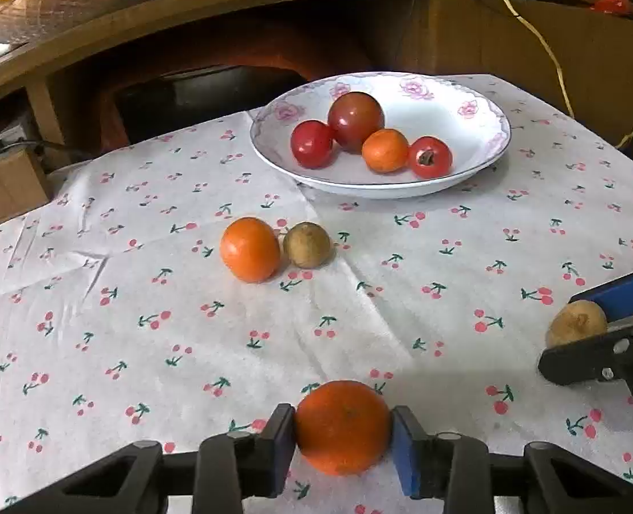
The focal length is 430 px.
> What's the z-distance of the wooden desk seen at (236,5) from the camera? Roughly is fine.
13 in
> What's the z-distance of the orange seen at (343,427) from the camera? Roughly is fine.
5 in
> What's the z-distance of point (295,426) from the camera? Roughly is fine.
5 in
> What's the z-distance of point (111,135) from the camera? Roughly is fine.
16 in
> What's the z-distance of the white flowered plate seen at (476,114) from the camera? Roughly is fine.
12 in
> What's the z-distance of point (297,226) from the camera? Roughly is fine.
9 in
